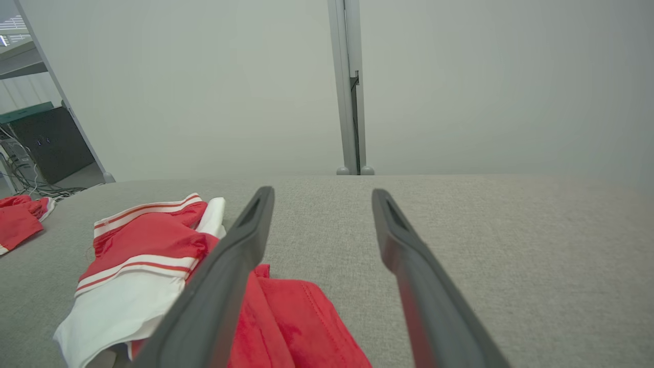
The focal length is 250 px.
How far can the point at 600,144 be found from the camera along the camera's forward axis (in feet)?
1.768

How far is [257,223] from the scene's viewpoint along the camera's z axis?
8.5cm

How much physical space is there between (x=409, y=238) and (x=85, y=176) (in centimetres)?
229.0

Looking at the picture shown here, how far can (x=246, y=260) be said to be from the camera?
0.257 feet

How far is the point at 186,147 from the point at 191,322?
0.888 meters

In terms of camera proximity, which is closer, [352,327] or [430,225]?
[352,327]

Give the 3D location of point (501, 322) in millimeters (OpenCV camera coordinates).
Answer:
(130, 104, 178)

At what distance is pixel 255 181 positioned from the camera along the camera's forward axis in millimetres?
455

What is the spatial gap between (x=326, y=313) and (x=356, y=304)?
30 millimetres

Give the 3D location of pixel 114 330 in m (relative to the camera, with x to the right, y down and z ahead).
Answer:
(-0.146, 0.103, 0.165)

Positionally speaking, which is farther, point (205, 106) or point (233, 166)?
point (233, 166)

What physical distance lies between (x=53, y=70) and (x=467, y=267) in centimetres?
127.1

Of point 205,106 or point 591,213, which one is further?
point 205,106

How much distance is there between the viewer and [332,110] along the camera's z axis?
652 millimetres

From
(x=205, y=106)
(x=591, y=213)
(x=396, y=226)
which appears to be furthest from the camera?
(x=205, y=106)

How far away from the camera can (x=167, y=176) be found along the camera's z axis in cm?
90.4

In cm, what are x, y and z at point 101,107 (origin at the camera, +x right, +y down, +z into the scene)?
(-75.8, -25.3, 82.0)

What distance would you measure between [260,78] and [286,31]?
0.134 m

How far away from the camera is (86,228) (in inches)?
14.58

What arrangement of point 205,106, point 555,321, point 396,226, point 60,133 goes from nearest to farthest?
point 396,226 → point 555,321 → point 205,106 → point 60,133

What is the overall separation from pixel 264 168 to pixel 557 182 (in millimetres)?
687

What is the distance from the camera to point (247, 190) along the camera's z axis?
0.418m

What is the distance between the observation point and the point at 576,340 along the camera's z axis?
16.0cm
